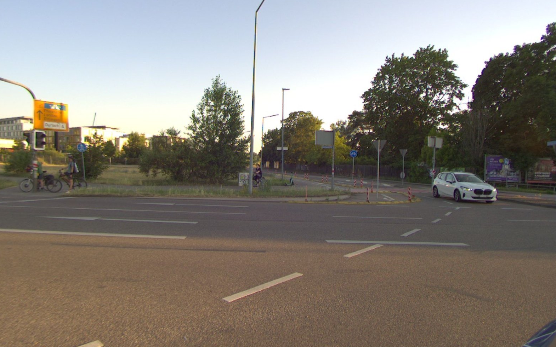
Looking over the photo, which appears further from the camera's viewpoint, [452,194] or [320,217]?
[452,194]

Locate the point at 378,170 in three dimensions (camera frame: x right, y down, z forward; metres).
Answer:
(15.13, -0.46, 54.62)

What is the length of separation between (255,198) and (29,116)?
1220 cm

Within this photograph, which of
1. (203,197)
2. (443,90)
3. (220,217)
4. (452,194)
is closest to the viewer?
(220,217)

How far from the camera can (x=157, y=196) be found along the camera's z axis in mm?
16079

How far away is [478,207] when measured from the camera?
15857 millimetres

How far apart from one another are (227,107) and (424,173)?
2979cm

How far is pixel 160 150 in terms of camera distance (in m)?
25.8

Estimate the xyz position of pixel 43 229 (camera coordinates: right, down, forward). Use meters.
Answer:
(-5.27, 1.21, 7.51)

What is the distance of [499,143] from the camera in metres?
38.7

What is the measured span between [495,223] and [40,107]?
2034cm

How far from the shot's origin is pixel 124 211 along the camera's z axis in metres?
10.9

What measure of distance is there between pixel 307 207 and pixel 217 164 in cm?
1359

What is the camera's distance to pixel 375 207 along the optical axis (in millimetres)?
14830

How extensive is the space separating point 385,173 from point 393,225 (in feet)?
147

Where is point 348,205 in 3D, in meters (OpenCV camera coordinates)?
(2.98, 1.31, 15.32)

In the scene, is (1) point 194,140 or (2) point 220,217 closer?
(2) point 220,217

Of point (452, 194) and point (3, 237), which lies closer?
point (3, 237)

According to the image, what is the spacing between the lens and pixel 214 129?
24.6m

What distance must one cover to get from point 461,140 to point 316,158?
96.1 ft

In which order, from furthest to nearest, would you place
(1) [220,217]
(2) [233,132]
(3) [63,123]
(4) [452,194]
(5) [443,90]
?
1. (5) [443,90]
2. (2) [233,132]
3. (4) [452,194]
4. (3) [63,123]
5. (1) [220,217]

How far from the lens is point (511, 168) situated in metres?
38.1

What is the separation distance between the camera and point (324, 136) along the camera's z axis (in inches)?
1062
